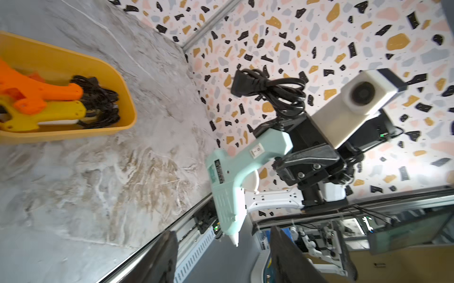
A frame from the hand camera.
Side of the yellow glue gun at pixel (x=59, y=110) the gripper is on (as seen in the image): right
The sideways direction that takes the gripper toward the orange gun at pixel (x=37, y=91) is left.
